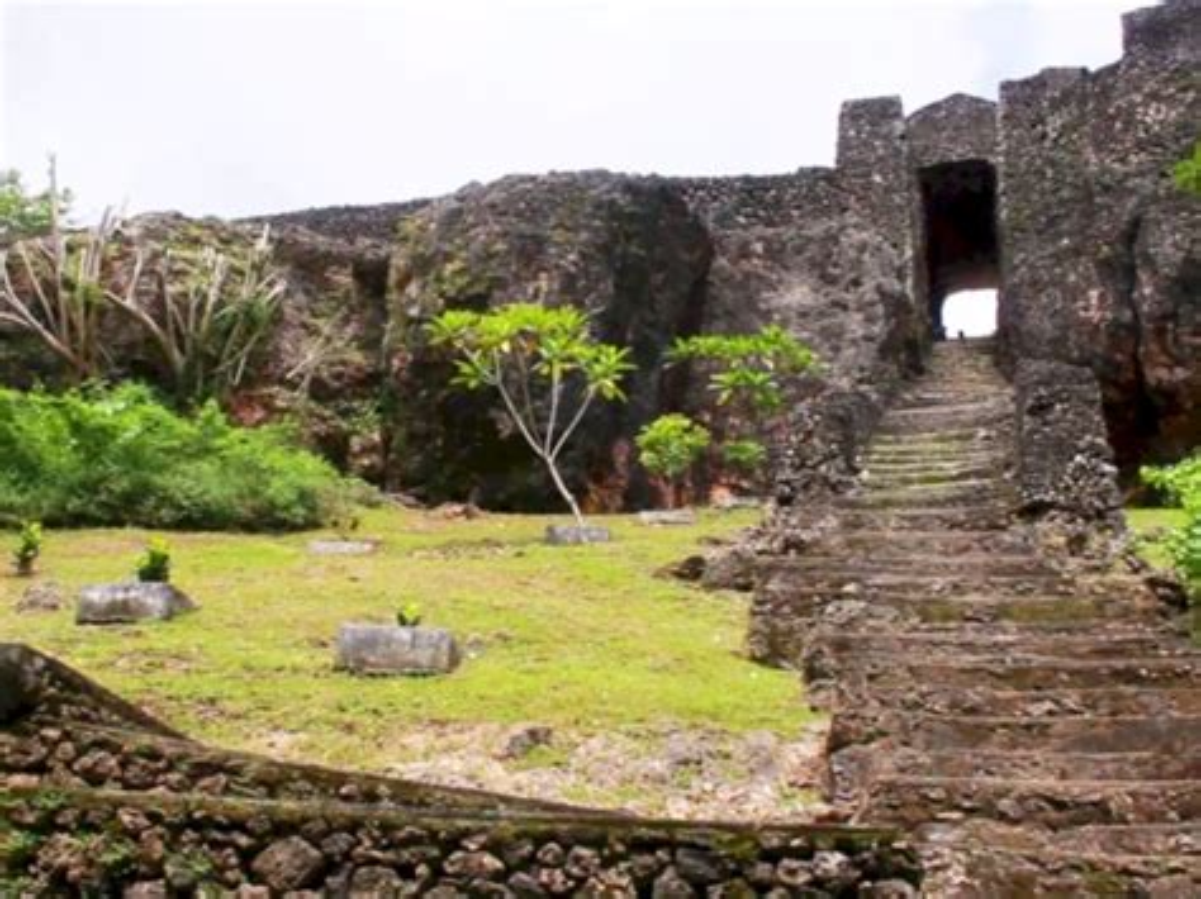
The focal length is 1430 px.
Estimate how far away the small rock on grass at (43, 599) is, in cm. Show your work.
Edge pixels: (17, 602), (64, 602)
Physical size ≈ 32.4 cm
Size in the image = 64 − 17 = 47 px
Distance = focal length × physical size / size in the image = 1430 × 32.4 / 47 = 985.8 cm
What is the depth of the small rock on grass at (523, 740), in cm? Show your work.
Edge pixels: (500, 755), (553, 730)
Physical size ≈ 27.1 cm
Size in the image = √((553 − 500)² + (755 − 730)²) = 59 px
Distance = focal length × physical size / size in the image = 1430 × 27.1 / 59 = 656.8 cm
